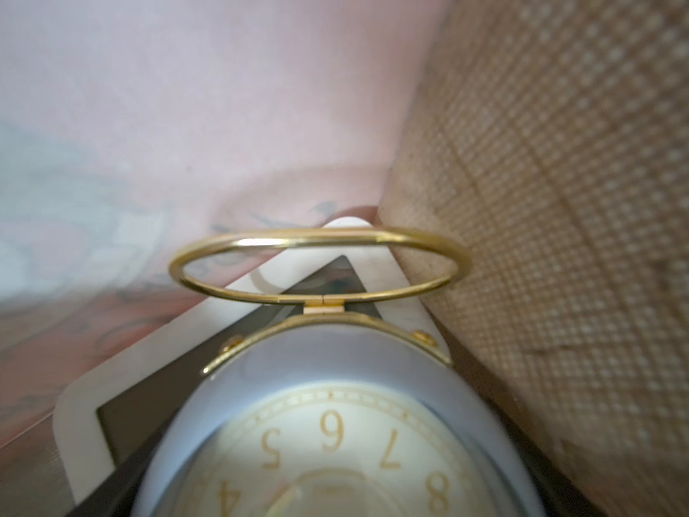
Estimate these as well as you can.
(1) I'm wondering how far the point at 192,365 is from the point at 98,20. [cm] Digits only.
Solution: 9.8
(2) The point at 159,368 is how far from the camera (cm)? Digits only.
Solution: 10.1
(3) Looking at this photo, what's the depth of the point at 192,365 (cm)? Digits only.
Solution: 10.3
(4) Say the depth of the point at 98,20. [cm] Digits only.
Solution: 3.8
(5) Can you tell how much farther the camera is from the point at 87,400 than from the point at 186,468 (cm)? Digits only.
Solution: 4.0
(6) Tell me if the point at 143,425 is beyond 22 centimetres from the camera. (yes/no)
Solution: No
